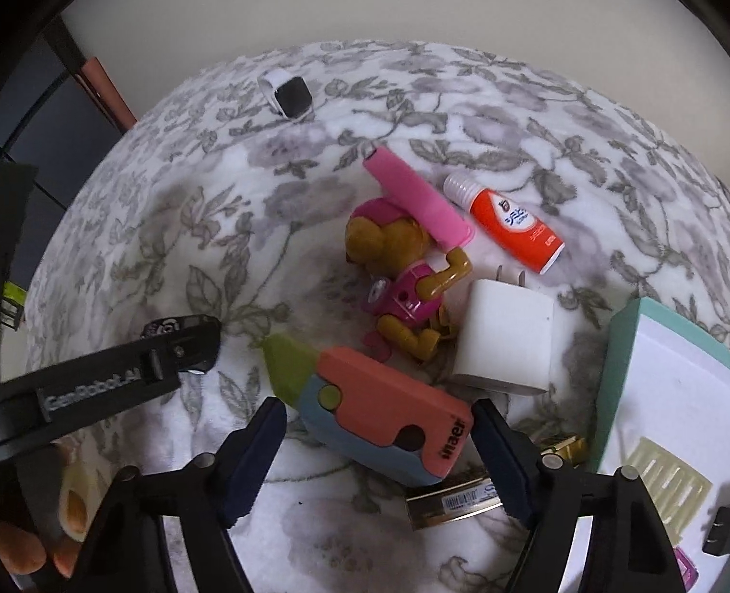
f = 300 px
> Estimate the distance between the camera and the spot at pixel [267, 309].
Approximately 161 millimeters.
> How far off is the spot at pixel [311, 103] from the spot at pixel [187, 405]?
Approximately 284 millimeters.
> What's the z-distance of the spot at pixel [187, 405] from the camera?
Approximately 146 millimeters.
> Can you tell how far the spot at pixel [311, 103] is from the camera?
Approximately 249 millimeters.
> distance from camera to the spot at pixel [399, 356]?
Approximately 136 millimeters.
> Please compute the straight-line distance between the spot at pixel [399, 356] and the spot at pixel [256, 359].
Approximately 76 millimeters.
